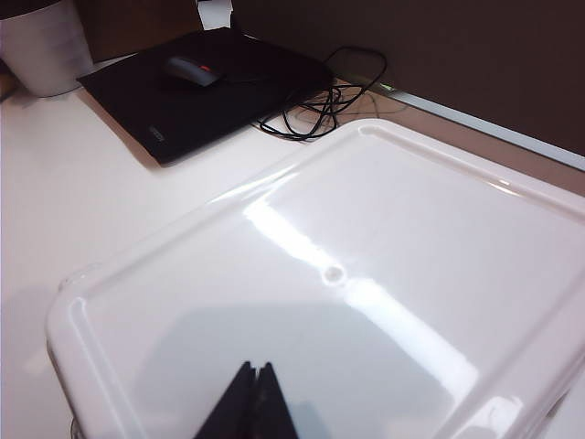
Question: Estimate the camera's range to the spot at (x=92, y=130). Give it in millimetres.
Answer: 600

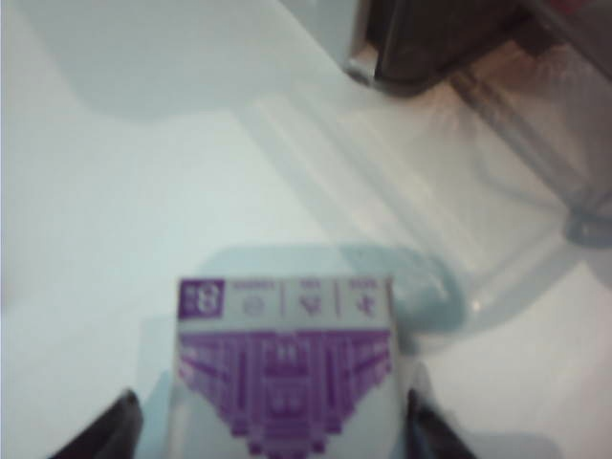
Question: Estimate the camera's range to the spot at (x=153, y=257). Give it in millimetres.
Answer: 135

